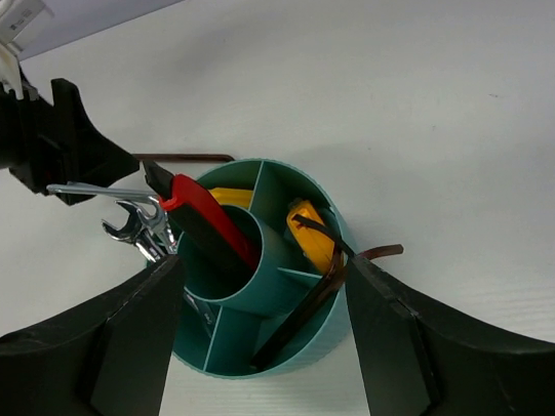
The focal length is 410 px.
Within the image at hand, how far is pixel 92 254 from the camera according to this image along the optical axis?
0.438m

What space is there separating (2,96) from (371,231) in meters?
0.310

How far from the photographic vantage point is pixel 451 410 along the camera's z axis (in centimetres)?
6.4

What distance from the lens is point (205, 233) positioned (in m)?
0.230

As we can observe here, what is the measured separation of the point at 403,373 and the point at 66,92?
0.980ft

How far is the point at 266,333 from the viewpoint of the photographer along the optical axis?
309 mm

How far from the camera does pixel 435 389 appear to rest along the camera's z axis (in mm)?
70

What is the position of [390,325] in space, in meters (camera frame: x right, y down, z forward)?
(0.026, 0.028, 0.096)

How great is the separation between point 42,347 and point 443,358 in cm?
6.5

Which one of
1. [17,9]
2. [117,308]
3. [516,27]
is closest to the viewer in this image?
[117,308]

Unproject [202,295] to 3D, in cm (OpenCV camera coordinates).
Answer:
(-4.6, 5.4, 24.6)

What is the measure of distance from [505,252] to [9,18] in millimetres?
380

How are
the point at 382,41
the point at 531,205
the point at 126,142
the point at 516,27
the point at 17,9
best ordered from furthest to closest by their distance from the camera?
the point at 126,142
the point at 382,41
the point at 516,27
the point at 531,205
the point at 17,9

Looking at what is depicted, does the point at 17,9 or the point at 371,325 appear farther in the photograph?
the point at 17,9

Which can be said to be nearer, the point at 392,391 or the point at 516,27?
the point at 392,391

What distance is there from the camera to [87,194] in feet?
1.035

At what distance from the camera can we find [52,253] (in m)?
0.461

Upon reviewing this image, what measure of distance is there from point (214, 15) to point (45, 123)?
27.8 cm

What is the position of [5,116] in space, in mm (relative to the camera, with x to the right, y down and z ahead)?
(-206, -70, 295)

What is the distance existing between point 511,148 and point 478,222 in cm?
6.6

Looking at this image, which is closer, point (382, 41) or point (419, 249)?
point (419, 249)

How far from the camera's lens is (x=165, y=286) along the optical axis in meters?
0.125

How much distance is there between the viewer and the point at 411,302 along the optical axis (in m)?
0.095
